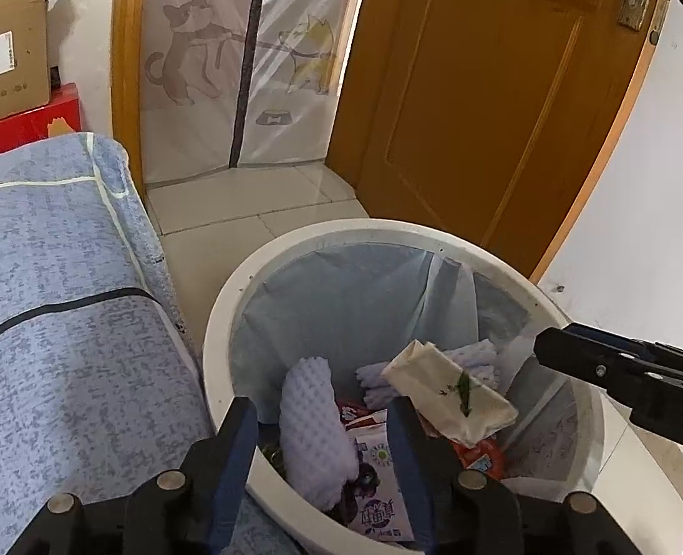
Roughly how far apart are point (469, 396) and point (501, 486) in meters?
0.158

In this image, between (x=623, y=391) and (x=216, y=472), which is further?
(x=623, y=391)

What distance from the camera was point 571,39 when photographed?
1.637 ft

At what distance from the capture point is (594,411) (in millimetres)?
188

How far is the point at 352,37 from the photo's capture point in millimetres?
1217

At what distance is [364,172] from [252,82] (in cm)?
50.4

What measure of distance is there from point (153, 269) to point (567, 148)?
658 millimetres

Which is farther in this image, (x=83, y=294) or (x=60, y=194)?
(x=60, y=194)

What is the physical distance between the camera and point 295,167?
4.909 ft

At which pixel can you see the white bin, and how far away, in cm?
[229,319], 18.9 cm

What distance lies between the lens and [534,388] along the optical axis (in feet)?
0.825

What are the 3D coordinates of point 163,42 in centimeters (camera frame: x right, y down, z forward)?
(-51.0, -70.6, 88.6)

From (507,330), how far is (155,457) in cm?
25.9

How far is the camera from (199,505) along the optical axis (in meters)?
0.065

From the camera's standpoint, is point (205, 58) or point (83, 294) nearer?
point (83, 294)

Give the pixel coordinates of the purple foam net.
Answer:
(313, 431)

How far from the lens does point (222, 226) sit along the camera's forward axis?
3.700ft

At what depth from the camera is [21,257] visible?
0.591ft

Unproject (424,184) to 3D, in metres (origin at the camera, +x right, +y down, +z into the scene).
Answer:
(0.225, -0.252, 1.005)
